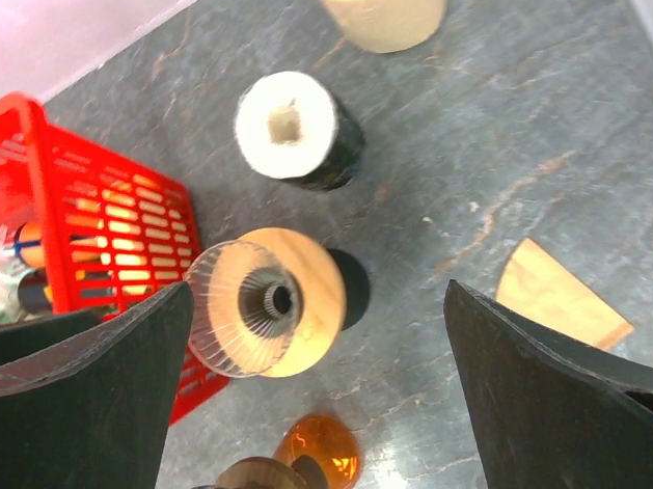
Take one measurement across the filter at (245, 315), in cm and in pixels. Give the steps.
Real size ≈ 10.1 cm
Opposite edges: (242, 241), (248, 374)
Size in pixels = √((248 - 242)² + (374 - 241)²) = 133 px
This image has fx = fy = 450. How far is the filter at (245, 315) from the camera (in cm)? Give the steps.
Distance = focal length · real size / size in pixels = 450 · 10.1 / 133 = 34.2 cm
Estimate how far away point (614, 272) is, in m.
0.40
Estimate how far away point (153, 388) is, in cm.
11.5
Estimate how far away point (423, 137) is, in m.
0.47
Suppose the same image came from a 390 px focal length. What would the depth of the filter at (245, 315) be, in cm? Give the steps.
Distance = focal length · real size / size in pixels = 390 · 10.1 / 133 = 29.6 cm
